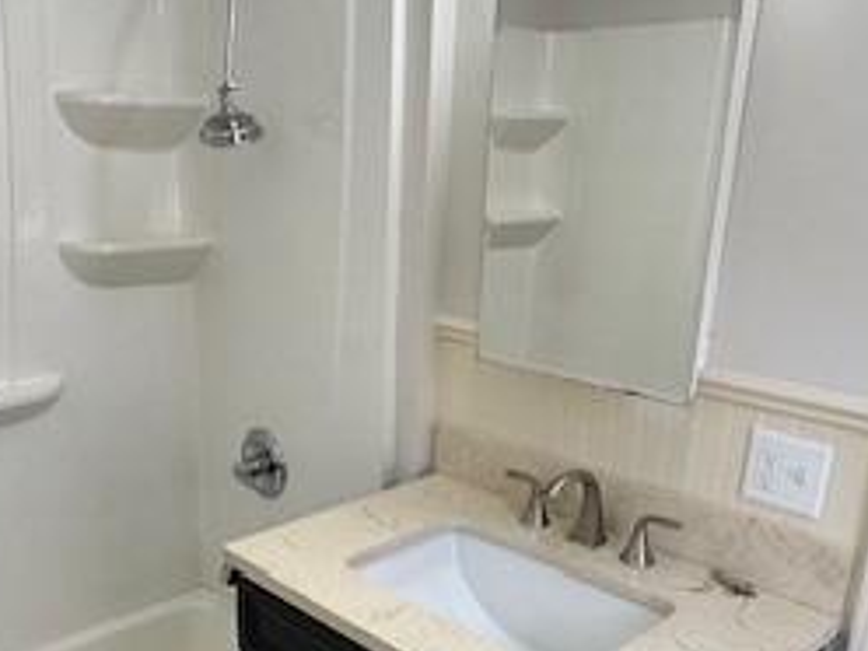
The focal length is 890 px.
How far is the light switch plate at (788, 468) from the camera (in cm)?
131.0
